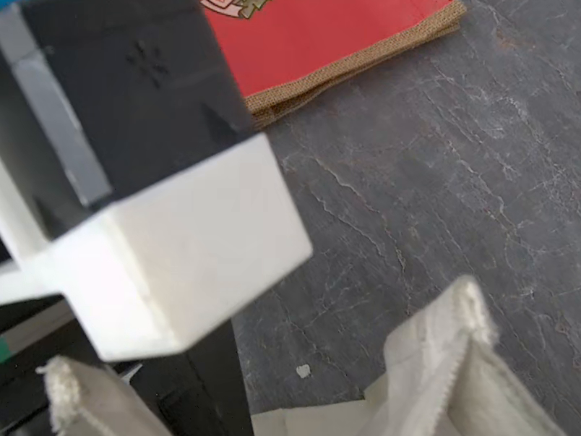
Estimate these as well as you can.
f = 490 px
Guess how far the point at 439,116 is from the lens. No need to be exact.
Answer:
Estimated at 0.39 m.
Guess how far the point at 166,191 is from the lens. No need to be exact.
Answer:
Estimated at 0.07 m.
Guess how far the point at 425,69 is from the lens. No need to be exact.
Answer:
Estimated at 0.41 m.
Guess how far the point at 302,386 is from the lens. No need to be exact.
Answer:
Estimated at 0.31 m.
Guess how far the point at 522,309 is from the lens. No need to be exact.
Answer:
Estimated at 0.33 m.
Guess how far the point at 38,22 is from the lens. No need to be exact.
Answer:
Estimated at 0.06 m.
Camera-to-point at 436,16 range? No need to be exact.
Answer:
It's 0.39 m away.
